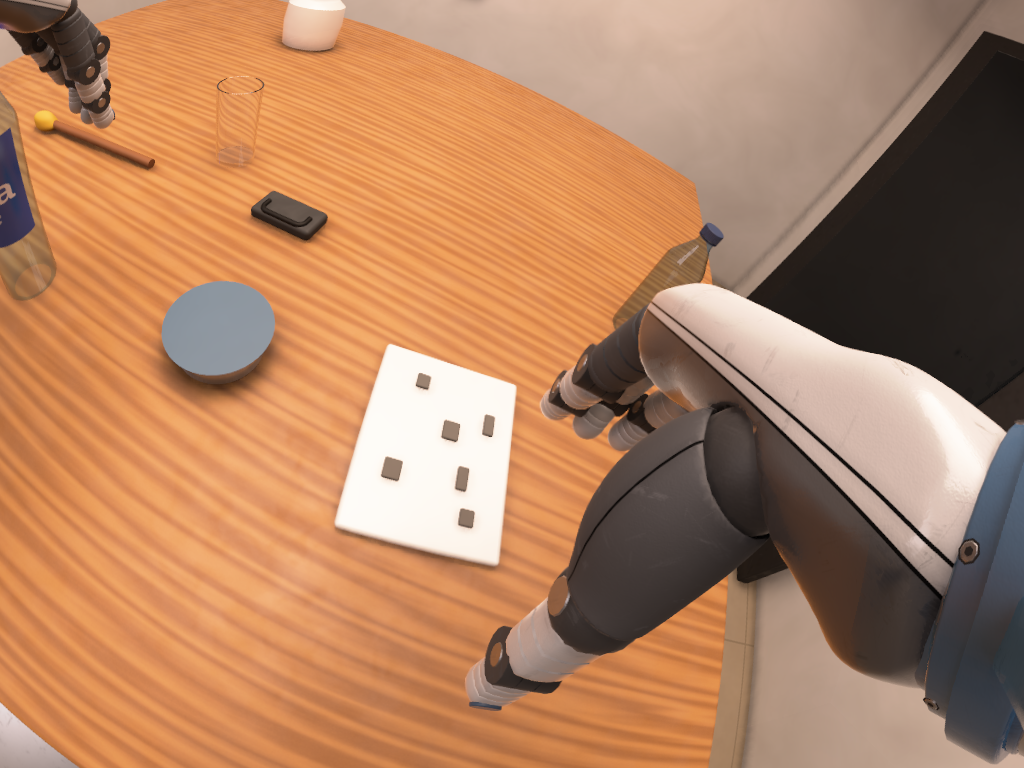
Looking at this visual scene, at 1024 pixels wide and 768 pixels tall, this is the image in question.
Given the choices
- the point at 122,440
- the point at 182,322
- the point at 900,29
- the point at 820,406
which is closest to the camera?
the point at 820,406

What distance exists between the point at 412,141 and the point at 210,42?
693 mm

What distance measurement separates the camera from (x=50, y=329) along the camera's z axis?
0.34m

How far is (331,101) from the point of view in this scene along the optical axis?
790mm

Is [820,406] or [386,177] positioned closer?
[820,406]

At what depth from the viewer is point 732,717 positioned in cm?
113.2

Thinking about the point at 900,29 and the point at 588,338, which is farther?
the point at 900,29

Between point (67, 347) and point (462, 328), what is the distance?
482 mm

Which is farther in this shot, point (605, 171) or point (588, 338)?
point (605, 171)

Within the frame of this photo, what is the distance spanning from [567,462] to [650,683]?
0.889ft

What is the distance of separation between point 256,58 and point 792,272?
2.22m

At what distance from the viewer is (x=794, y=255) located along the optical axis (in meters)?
1.93

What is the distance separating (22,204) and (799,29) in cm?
262.1

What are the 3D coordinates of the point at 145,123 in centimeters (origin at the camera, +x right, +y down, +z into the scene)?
(-64.6, -45.9, 56.2)

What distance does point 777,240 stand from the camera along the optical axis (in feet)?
7.55

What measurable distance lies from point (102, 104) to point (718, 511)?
479 mm

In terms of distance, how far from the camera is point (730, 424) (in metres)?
0.10

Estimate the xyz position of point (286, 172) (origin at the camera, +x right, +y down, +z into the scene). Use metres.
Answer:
(-0.349, -0.328, 0.622)

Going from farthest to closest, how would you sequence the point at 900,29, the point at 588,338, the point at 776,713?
the point at 900,29, the point at 776,713, the point at 588,338

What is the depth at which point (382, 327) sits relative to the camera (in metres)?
0.54

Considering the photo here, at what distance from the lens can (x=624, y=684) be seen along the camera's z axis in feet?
1.34

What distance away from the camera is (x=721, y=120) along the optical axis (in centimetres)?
192.9

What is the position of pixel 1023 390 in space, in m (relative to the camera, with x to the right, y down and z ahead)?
(1.260, 0.016, 0.665)
